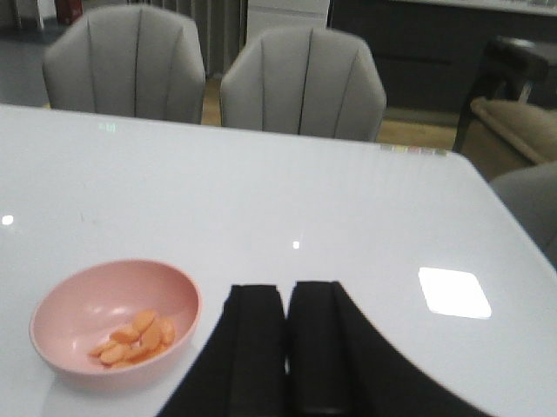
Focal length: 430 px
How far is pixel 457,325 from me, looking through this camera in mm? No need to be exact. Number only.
465
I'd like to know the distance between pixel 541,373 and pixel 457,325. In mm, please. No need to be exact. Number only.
85
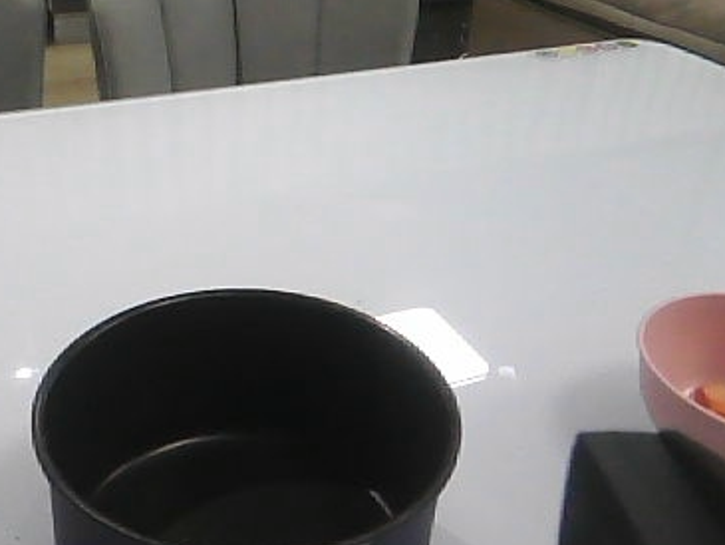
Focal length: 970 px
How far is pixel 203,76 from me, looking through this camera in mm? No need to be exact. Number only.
1302
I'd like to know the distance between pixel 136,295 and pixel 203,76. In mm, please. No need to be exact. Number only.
766
